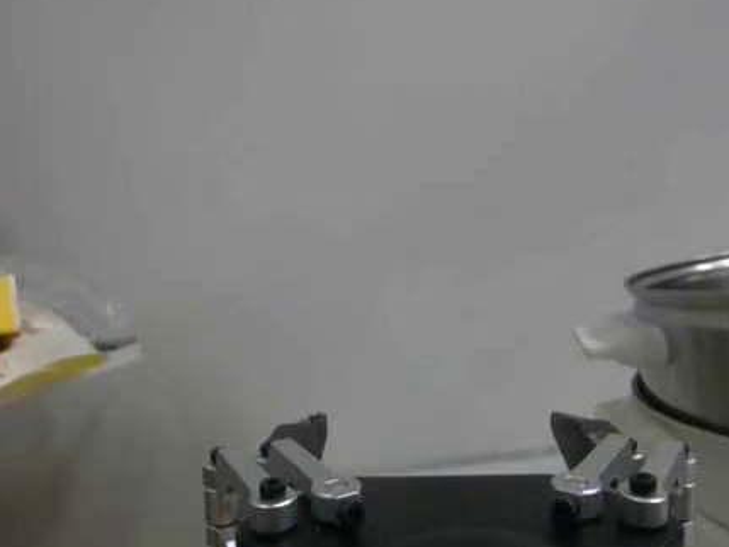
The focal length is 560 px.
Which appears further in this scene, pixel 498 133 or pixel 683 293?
pixel 498 133

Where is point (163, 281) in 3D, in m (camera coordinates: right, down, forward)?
(-0.255, 0.010, 0.740)

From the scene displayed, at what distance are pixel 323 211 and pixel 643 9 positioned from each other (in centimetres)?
42.4

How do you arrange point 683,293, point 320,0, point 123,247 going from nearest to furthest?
1. point 683,293
2. point 320,0
3. point 123,247

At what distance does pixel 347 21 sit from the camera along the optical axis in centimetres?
66.3

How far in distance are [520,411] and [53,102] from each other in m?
0.706

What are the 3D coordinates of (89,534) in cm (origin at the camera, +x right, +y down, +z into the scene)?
(-37.9, 36.1, 78.9)

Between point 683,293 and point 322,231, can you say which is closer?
point 683,293

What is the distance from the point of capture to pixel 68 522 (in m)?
0.796

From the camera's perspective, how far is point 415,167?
25.94 inches

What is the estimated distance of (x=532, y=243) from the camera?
2.086ft

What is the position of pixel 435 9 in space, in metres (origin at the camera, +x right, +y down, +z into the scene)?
(0.083, -0.301, 0.640)

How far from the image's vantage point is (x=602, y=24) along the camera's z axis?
1.976ft

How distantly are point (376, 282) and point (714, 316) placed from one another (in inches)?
17.48

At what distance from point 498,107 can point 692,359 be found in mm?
421

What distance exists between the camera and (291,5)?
0.676 m

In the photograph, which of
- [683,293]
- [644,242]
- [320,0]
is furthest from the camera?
[320,0]

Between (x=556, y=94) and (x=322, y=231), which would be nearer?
(x=556, y=94)

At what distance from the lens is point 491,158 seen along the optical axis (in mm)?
639

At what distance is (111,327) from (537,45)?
1.810ft

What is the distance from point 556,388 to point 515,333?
0.081 metres

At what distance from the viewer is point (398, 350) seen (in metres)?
0.679

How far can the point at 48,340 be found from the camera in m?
0.555
